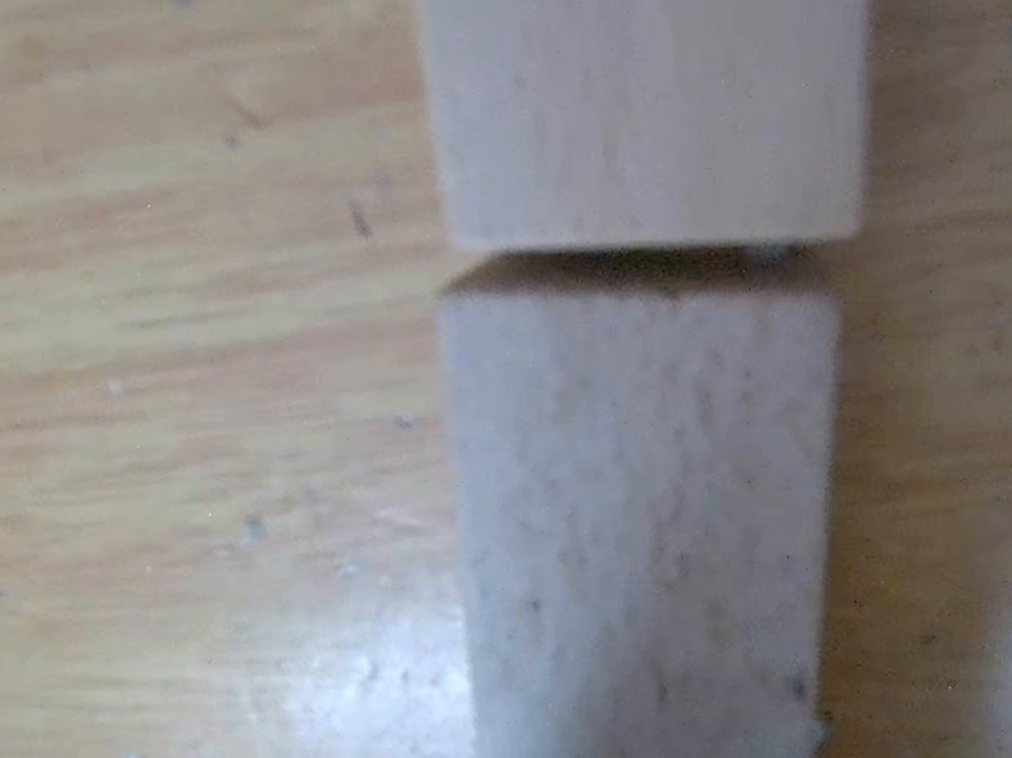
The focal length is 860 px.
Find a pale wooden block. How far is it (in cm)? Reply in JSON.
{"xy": [657, 679], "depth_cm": 6.9}
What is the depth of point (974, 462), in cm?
7.3
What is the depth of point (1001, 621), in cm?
7.7
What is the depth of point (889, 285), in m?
0.07
